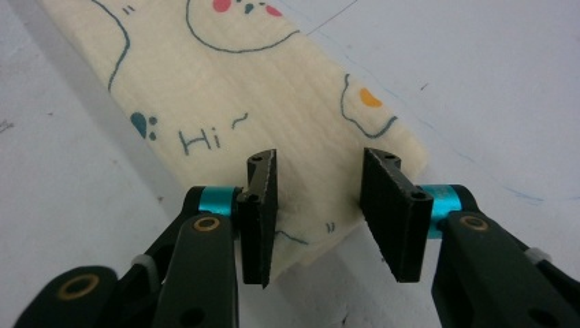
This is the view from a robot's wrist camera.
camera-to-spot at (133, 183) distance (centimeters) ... 12.0
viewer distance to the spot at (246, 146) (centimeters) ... 9.8
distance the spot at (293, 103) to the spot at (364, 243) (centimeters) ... 5.7
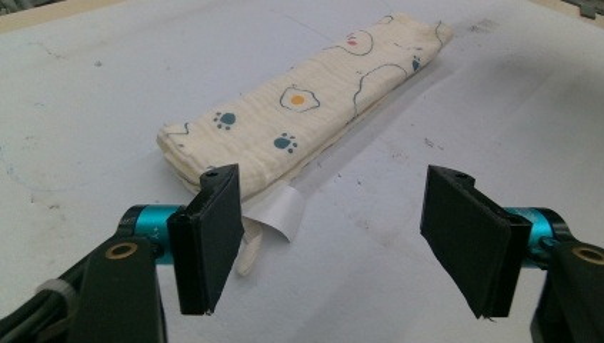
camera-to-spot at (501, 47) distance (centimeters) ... 35.3
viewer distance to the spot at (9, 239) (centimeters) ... 16.6
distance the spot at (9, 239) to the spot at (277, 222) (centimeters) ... 14.4
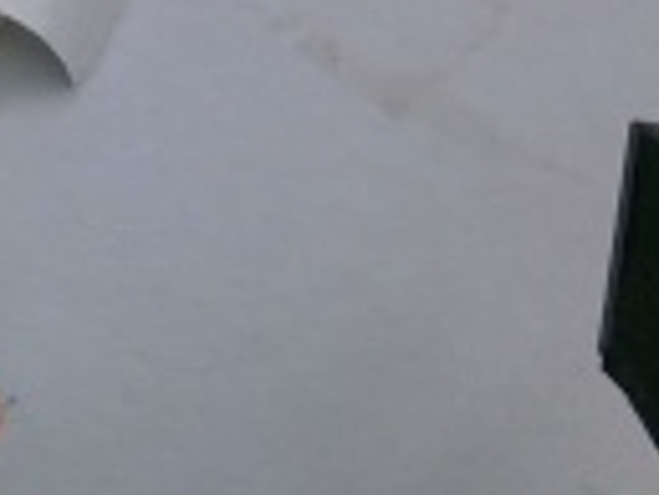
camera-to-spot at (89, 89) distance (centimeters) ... 19.1
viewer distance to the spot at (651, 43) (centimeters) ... 22.7
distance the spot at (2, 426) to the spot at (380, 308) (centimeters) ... 6.1
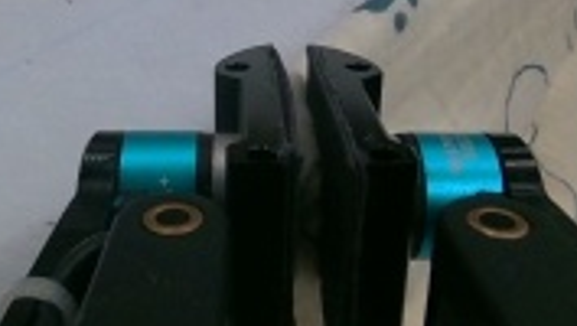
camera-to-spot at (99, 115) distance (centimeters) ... 16.7
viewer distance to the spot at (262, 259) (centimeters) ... 8.3
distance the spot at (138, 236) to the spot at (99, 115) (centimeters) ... 10.5
